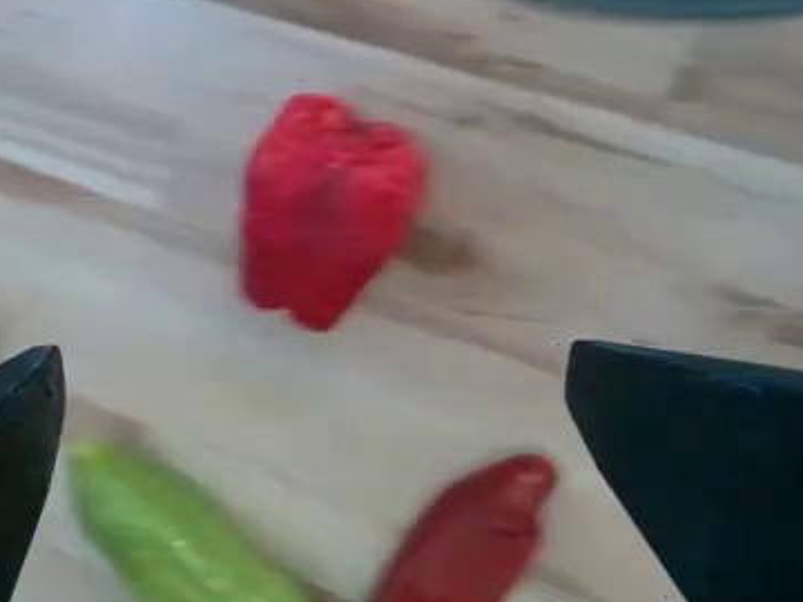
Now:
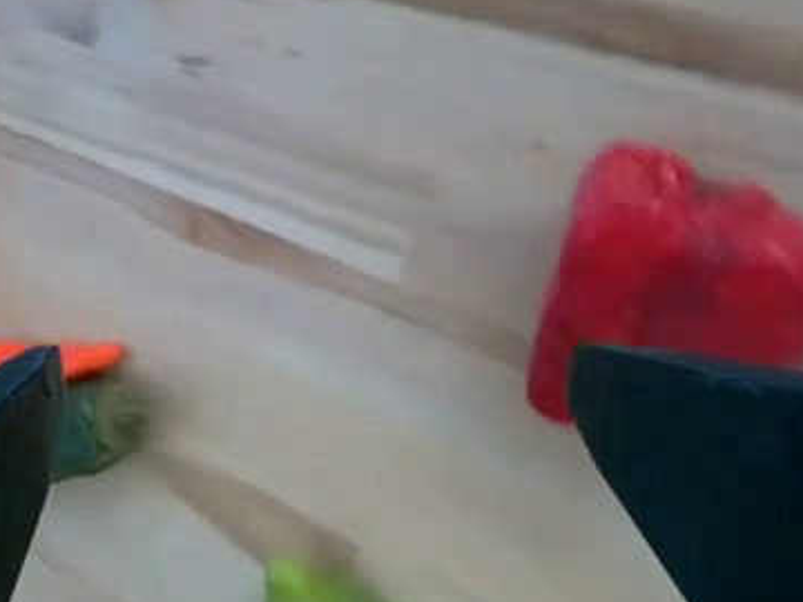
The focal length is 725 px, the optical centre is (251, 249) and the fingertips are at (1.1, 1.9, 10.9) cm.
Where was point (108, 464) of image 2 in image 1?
out of view
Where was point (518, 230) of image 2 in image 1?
[236, 163]
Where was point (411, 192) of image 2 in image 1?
[161, 137]
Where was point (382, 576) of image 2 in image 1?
[164, 446]
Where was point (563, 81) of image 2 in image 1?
[267, 46]
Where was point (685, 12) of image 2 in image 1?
out of view
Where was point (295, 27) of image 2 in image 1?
[66, 2]
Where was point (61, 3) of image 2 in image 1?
out of view
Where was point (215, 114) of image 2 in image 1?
[3, 77]
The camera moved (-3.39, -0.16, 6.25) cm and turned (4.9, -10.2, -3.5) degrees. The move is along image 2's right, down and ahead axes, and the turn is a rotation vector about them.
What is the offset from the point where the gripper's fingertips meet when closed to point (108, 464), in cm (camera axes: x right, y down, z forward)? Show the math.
Same point in image 1: out of view, so can't triangulate
Depth by eye ≈ 27.8 cm
Right of the camera = (x - centre x) × depth / focal length = (108 - 251) × 27.8 / 725 = -5.5 cm
Down from the camera = (y - centre y) × depth / focal length = (464 - 249) × 27.8 / 725 = 8.2 cm
Offset = (right, down, depth) - fingertips = (-5.5, 8.2, 27.8) - (1.1, 1.9, 10.9) = (-6.6, 6.3, 16.9) cm
If I closed now, would that point be between the fingertips? no
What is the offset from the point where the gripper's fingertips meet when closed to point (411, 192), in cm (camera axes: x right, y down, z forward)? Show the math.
Same point in image 1: (161, 137)
Lens distortion: small
With the camera's turn undone = (161, 137) rotated by (-4.9, 10.2, 3.5) degrees = (296, 199)
Disparity in x = 296 - 411 = -115 px
Pixels from centre = 296 - 251 = 45 px
Depth = (focal length × move right - pixels from centre × move ahead) / disparity = (725 × (-3.39) - 45 × 6.25) / (-115) = (-2457.75 - 281.25) / (-115) = -2739 / (-115) = 23.8 cm
Right of the camera = (x - centre x) × depth / focal length = (411 - 251) × 23.8 / 725 = 5.3 cm
Down from the camera = (y - centre y) × depth / focal length = (192 - 249) × 23.8 / 725 = -1.9 cm
Offset = (right, down, depth) - fingertips = (5.3, -1.9, 23.8) - (1.1, 1.9, 10.9) = (4.2, -3.8, 12.9) cm
If I closed now, would that point be between the fingertips? no
